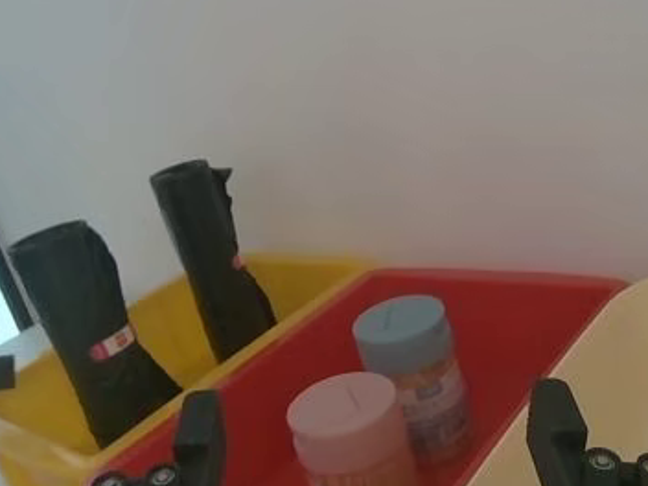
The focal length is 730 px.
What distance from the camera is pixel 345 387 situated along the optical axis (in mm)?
314

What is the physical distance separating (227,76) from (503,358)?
0.916 feet

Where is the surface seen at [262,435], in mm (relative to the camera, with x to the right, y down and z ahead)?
(-33, 105, 391)

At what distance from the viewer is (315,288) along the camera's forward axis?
50.8 centimetres

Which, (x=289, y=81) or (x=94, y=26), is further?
(x=94, y=26)

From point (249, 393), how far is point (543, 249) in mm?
192

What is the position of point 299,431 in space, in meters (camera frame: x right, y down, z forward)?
(-0.010, 0.078, 0.295)

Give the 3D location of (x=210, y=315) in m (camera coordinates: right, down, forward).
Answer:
(-0.076, 0.049, 0.489)

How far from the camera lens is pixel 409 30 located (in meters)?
0.42

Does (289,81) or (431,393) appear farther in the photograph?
(289,81)

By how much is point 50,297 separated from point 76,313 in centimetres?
1.6

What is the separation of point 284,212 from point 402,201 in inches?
4.26

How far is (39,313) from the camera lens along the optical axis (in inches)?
15.98

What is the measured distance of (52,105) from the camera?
0.69 metres

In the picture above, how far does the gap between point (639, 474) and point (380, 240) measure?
0.37m

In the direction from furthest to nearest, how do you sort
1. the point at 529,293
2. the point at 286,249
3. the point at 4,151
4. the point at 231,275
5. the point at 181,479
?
the point at 4,151 > the point at 286,249 > the point at 231,275 > the point at 529,293 > the point at 181,479

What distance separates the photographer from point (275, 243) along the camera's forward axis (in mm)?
571

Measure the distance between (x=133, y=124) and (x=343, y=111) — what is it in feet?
0.73

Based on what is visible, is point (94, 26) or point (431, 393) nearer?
point (431, 393)

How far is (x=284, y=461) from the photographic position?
0.40 metres

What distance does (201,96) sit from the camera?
0.56m

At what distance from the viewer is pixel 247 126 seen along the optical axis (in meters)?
0.54

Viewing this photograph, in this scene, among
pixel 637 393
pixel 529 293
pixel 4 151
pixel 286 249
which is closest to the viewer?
pixel 637 393
